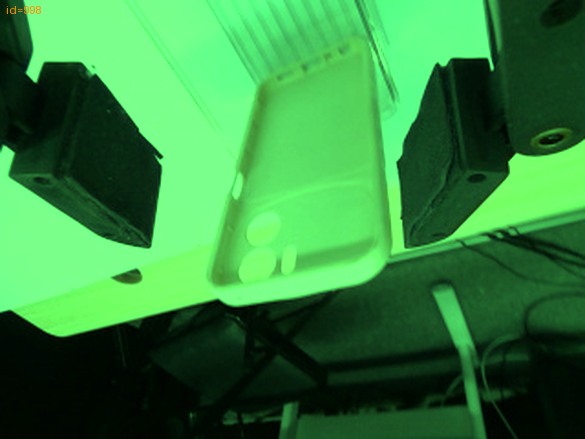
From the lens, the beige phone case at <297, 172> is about 20.0 centimeters away.
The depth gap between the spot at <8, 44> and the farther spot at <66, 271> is 40.3 centimeters.
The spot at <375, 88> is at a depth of 20.5 centimeters.
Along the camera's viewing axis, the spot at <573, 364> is 135.6 centimeters out.
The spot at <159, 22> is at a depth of 26.1 centimeters.
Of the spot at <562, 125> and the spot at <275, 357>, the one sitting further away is the spot at <275, 357>.
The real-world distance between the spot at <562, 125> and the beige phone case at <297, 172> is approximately 14.2 centimeters.
